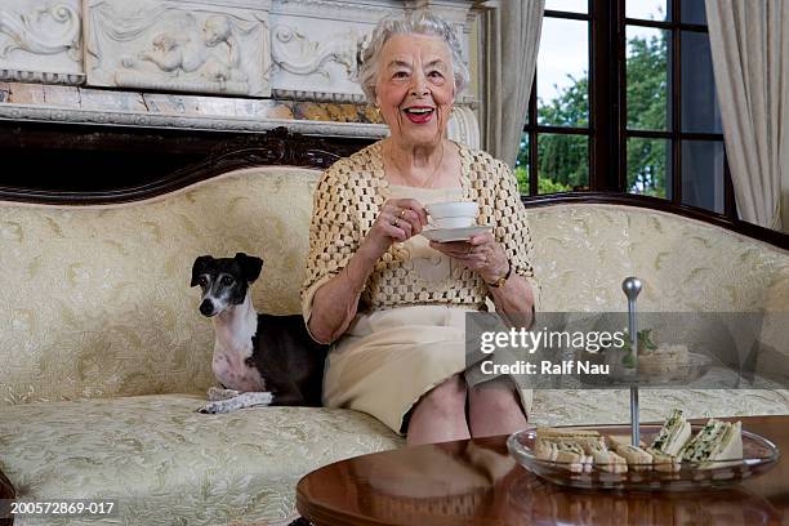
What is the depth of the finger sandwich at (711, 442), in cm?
109.5
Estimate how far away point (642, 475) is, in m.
1.072
